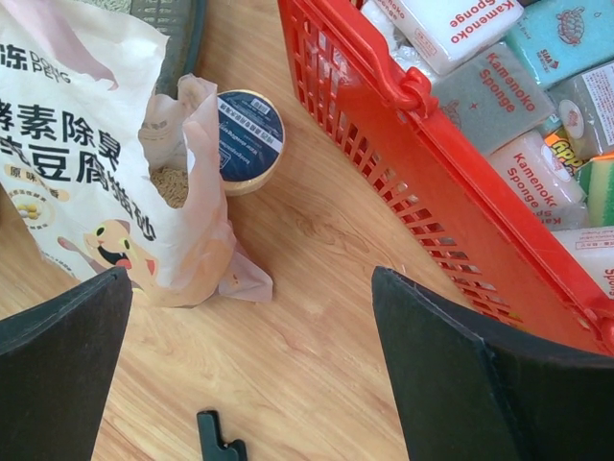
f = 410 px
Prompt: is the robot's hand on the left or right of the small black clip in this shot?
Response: Right.

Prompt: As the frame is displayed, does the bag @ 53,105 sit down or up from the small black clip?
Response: Up.

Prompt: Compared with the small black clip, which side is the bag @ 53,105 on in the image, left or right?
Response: Left.

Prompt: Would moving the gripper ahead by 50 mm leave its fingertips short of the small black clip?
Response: No.

